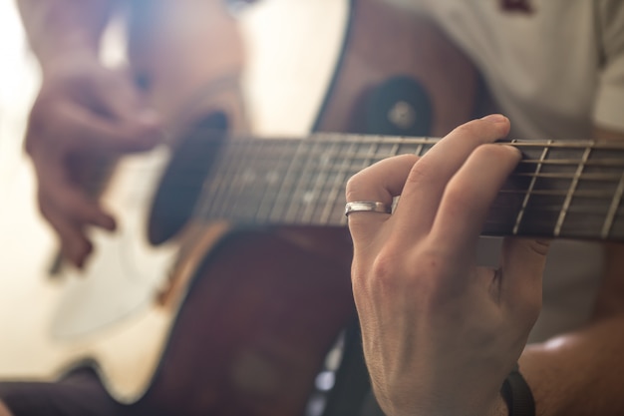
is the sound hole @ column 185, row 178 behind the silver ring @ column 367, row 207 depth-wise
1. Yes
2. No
1
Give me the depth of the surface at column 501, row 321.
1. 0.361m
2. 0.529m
1
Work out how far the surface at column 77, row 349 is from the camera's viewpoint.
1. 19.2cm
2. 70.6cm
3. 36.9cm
2
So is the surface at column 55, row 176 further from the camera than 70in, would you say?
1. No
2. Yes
1
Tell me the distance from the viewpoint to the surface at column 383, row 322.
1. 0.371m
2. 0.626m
1
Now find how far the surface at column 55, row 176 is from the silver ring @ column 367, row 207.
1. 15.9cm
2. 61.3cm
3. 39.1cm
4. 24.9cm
3
